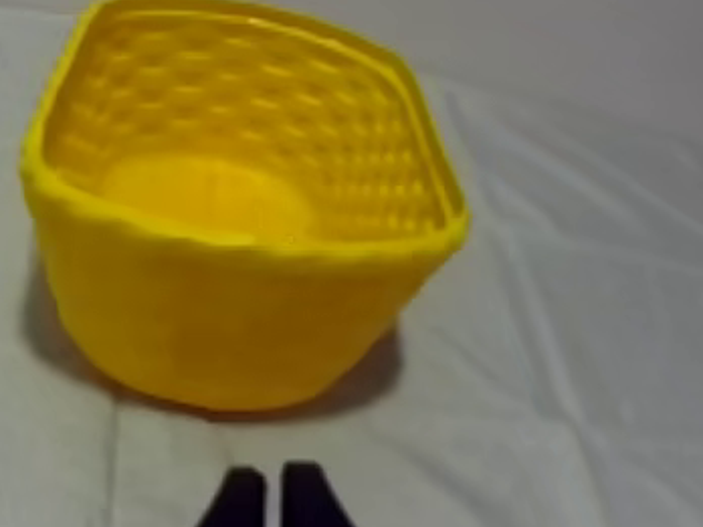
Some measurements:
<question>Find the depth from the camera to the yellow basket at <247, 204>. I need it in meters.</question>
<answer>0.454 meters.</answer>
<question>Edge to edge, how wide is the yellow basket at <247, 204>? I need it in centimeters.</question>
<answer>16.2 centimeters.</answer>
